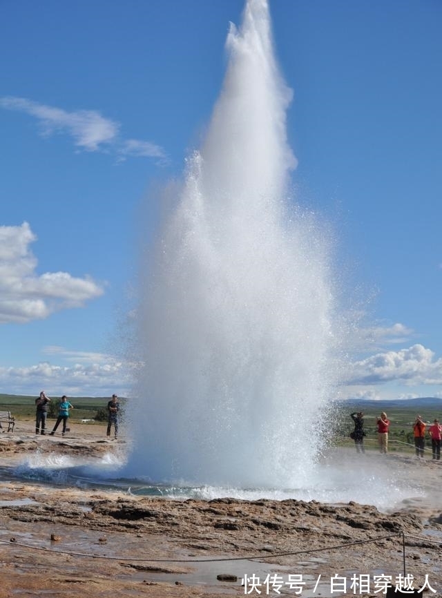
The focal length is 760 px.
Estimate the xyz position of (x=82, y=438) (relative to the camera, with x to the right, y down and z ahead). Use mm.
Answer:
(-4371, 4392, 24141)

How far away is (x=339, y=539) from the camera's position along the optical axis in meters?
9.81

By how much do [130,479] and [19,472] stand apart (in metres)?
2.29

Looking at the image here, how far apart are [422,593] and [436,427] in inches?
627

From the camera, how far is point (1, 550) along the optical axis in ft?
26.5

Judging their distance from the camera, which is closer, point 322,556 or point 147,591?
point 147,591

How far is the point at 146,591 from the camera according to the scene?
6.96 m

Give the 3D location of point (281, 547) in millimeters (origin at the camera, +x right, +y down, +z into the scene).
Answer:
(730, 2998, 9234)

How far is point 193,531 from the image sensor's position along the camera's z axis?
980 cm

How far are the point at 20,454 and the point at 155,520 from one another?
9073 millimetres

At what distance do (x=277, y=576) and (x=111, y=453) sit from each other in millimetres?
12148

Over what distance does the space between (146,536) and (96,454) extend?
33.2ft

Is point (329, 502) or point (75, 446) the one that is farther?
point (75, 446)

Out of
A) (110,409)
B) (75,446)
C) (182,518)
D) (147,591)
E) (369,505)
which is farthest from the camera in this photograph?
(110,409)

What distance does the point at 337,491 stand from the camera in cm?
1399

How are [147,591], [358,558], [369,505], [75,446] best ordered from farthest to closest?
[75,446] > [369,505] > [358,558] > [147,591]

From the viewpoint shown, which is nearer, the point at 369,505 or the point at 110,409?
the point at 369,505

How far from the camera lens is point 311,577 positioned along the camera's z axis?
7.81 m

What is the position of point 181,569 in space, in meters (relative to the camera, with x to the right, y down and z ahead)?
(-0.41, 2.79, 7.91)

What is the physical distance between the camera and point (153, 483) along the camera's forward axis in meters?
13.8

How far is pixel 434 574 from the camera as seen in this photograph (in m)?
8.10

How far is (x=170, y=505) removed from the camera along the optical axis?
1122 cm

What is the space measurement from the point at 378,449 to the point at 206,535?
16.4 m
